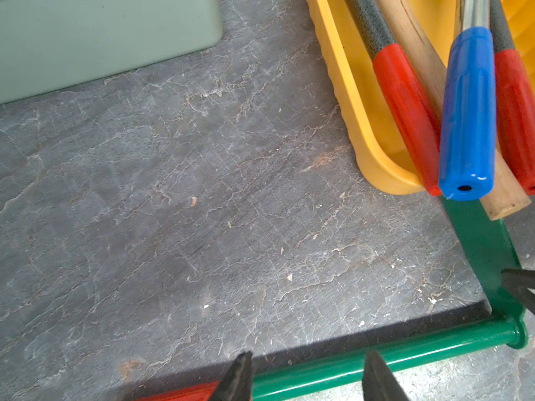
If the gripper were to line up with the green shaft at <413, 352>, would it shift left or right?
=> right
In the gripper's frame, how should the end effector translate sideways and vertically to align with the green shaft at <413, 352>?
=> right by 8.8 cm and down by 9.4 cm
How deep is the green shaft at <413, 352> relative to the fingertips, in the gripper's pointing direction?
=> roughly 8.4 cm
